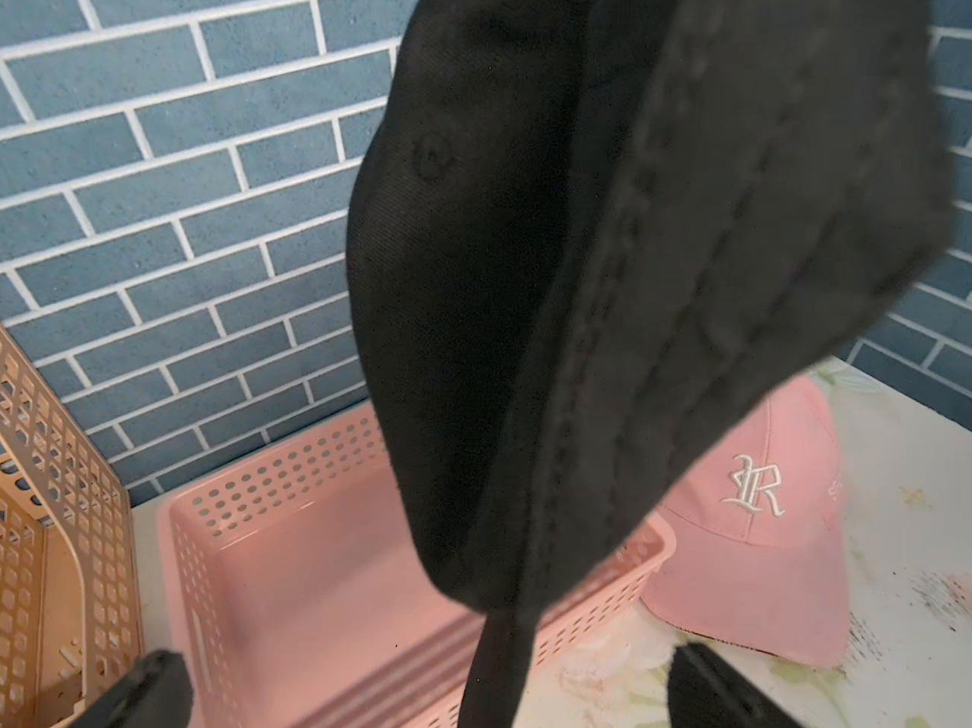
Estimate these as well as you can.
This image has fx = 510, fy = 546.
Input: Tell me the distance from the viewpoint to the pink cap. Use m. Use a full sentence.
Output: The estimated depth of the pink cap from the camera is 0.395m.
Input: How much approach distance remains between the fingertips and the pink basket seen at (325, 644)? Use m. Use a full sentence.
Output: Counting only the direction the gripper points, the pink basket is ahead of the jaw tips by 0.213m.
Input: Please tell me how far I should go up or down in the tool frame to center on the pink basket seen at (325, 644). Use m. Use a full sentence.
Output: For the arm to point straight at the pink basket seen at (325, 644), its up/down shift in the gripper frame is 0.288m down.
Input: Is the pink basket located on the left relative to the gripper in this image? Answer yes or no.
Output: yes
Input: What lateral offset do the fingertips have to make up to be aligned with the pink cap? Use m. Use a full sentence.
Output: Compared with the fingertips, the pink cap sits off to the side by 0.255m to the right.
